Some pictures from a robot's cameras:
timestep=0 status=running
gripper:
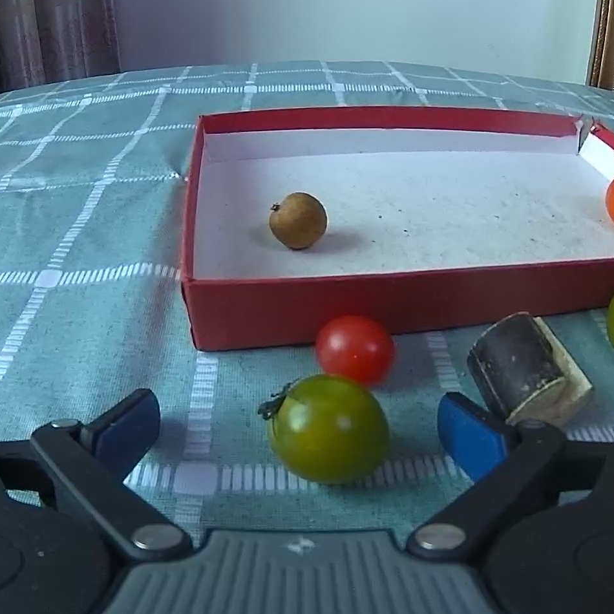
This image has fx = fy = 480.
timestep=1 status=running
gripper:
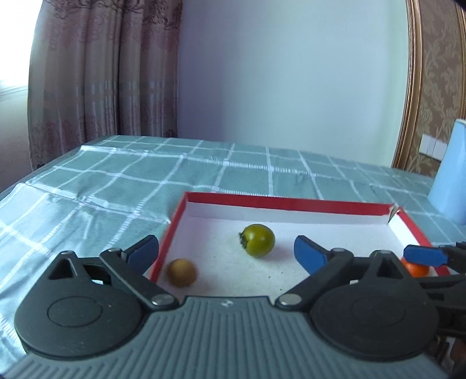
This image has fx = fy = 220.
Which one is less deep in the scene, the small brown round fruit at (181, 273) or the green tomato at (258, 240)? small brown round fruit
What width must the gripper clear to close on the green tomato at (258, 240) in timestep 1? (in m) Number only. 0.033
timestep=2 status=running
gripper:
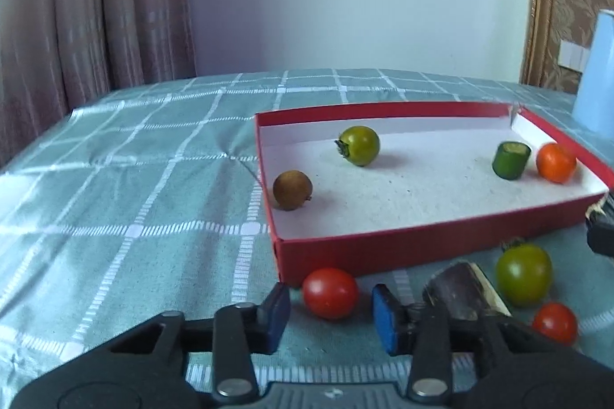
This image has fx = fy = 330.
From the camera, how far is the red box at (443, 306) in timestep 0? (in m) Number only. 0.181
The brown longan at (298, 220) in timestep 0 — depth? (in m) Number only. 0.222
